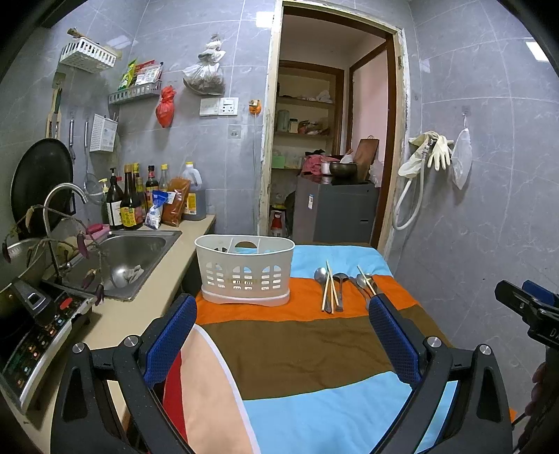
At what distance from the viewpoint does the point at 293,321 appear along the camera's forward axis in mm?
380

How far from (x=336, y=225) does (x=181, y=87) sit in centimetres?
128.7

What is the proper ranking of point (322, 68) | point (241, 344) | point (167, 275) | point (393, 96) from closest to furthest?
point (241, 344) < point (167, 275) < point (393, 96) < point (322, 68)

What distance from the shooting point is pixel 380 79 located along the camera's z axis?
48.36 inches

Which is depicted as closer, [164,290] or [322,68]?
[164,290]

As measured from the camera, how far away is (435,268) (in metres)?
0.871

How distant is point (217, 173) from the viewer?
0.916 metres

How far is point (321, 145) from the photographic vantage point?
2.199 metres

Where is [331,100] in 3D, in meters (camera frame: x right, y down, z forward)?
(0.545, -1.471, 1.946)

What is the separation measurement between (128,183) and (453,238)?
143.2 centimetres

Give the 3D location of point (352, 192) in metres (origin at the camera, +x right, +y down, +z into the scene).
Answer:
(0.500, -0.301, 1.413)

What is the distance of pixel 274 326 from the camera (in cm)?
36.4

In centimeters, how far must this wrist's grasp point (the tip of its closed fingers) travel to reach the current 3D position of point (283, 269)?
27.4

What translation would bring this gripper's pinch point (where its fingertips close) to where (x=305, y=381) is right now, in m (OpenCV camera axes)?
(0.036, 0.176, 0.128)

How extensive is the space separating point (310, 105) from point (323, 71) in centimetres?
45.4

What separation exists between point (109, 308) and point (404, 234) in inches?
53.86

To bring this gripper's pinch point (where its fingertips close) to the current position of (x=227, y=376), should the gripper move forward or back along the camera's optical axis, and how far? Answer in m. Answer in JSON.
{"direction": "forward", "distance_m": 0.128}

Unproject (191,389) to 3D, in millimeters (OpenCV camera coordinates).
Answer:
(-125, 216, 226)

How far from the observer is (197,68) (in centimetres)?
64.5

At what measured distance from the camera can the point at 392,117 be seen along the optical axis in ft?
3.184

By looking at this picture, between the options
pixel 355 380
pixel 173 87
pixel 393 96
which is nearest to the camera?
pixel 355 380

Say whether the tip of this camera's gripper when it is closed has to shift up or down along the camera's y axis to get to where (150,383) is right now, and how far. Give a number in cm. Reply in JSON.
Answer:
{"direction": "down", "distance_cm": 1.9}

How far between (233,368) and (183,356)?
85 millimetres

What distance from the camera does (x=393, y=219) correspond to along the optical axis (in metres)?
0.967

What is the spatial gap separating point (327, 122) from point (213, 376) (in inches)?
96.56

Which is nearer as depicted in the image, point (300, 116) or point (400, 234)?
point (400, 234)

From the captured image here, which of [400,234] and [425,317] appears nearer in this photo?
[425,317]
